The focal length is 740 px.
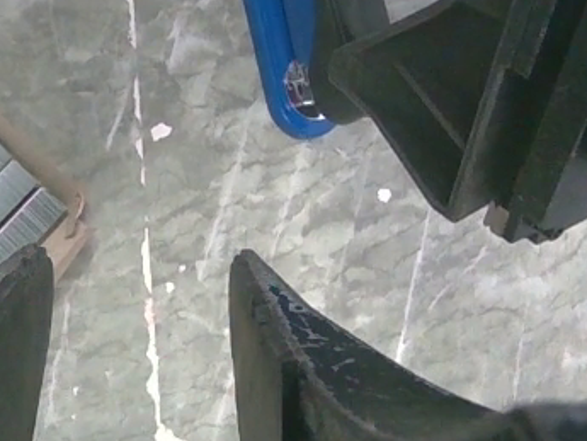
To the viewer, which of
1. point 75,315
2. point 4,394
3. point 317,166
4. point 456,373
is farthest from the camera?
point 456,373

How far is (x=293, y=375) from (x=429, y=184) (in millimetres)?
152

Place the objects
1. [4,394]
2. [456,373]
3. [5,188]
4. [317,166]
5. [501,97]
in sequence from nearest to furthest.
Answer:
[4,394] → [501,97] → [5,188] → [317,166] → [456,373]

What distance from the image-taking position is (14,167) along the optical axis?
244mm

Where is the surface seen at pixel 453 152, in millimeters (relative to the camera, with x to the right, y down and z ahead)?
(46, -21, 229)

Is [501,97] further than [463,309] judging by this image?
No

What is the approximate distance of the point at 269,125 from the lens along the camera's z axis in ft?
1.01

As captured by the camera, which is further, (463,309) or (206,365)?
(463,309)

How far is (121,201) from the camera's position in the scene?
0.895 feet

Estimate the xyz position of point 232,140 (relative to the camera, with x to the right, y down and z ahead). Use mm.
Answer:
(-26, -33, 299)

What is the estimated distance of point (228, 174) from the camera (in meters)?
0.30

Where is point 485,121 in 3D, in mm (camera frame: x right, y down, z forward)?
(48, -25, 195)

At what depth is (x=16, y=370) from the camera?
10.2 centimetres

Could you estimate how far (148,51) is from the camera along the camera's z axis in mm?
278

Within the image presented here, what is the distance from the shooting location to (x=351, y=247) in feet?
1.09

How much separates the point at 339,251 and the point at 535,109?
0.15 metres

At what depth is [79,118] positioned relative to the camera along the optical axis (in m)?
0.26

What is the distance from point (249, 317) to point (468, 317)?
0.28 meters

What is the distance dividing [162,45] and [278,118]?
0.187ft

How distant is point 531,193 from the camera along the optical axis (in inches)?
7.76

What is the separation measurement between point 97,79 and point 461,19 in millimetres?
132

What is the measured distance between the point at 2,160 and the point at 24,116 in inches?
0.79

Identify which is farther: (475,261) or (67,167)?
(475,261)
